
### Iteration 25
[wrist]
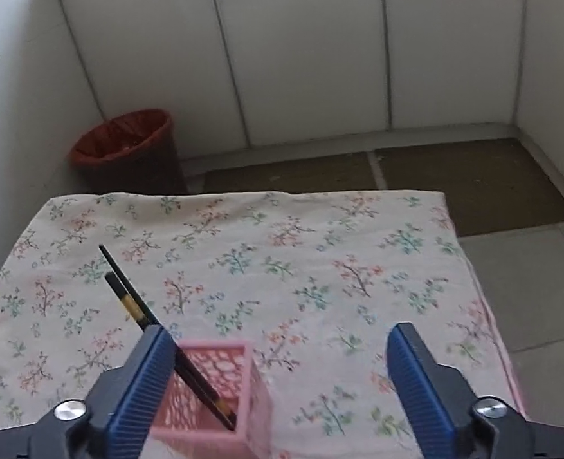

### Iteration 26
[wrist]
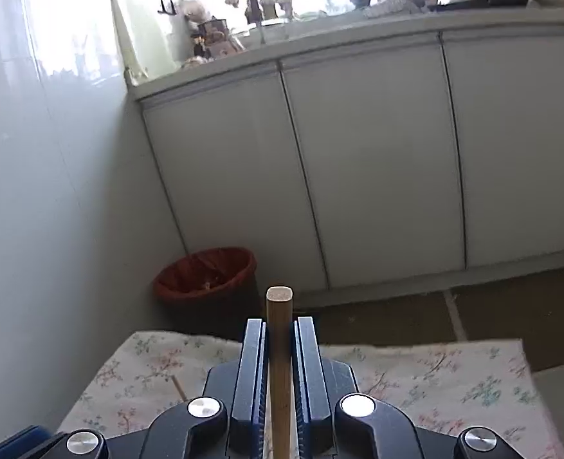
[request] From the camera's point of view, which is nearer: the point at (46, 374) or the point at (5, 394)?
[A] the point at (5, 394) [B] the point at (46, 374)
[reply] A
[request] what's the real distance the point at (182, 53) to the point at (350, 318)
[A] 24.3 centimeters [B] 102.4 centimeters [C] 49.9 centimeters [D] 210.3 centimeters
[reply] B
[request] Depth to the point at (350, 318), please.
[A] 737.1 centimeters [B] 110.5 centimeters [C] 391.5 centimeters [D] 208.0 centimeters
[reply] B
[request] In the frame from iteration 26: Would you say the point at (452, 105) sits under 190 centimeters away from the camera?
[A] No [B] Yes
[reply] B
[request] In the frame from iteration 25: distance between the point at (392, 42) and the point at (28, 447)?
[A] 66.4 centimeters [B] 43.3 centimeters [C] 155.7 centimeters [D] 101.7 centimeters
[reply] D
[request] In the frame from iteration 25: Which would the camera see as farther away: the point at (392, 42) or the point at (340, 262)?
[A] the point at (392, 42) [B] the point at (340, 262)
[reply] A
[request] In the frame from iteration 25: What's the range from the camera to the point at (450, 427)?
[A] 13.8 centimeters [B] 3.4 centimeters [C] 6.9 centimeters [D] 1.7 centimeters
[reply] C
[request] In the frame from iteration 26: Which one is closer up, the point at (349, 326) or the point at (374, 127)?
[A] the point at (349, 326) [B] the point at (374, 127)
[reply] B
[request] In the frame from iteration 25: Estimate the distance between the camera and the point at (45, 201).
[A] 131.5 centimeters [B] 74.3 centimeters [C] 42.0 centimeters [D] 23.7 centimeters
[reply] B
